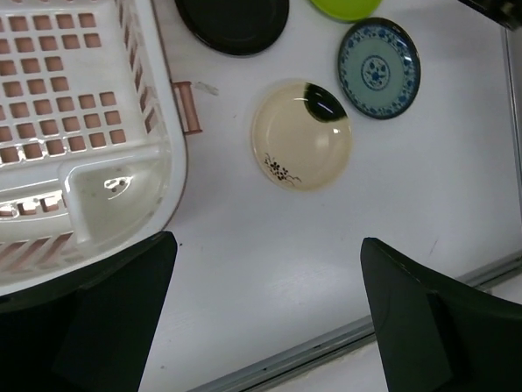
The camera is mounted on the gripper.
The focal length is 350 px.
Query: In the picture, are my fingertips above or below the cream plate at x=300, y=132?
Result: below
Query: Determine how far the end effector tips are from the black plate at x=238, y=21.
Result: about 39.2cm
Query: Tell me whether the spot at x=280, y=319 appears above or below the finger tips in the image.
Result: below
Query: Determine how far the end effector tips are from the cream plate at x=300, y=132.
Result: about 36.1cm
